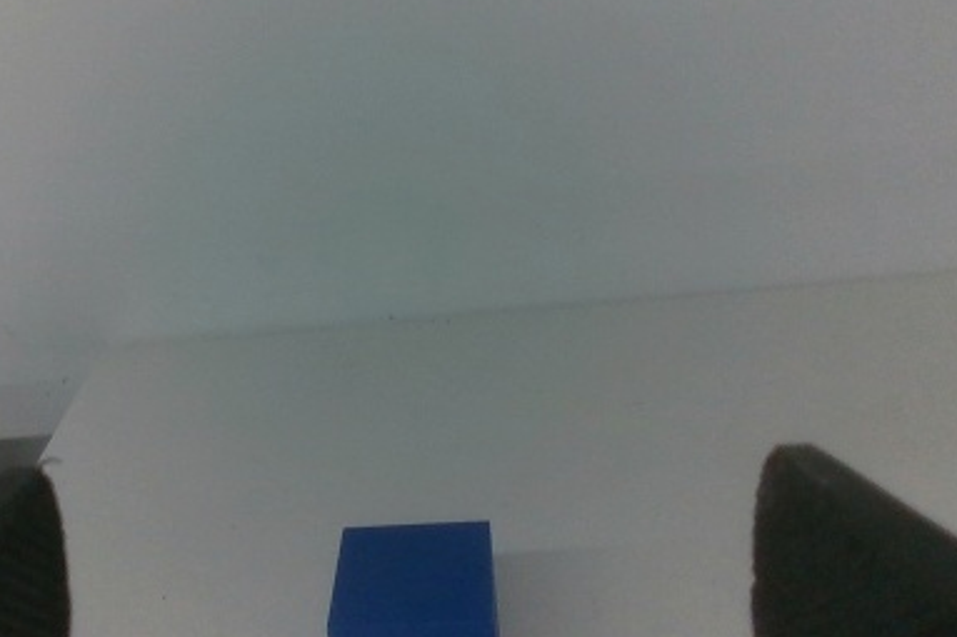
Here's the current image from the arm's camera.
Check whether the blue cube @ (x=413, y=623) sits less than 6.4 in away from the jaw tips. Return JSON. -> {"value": false}
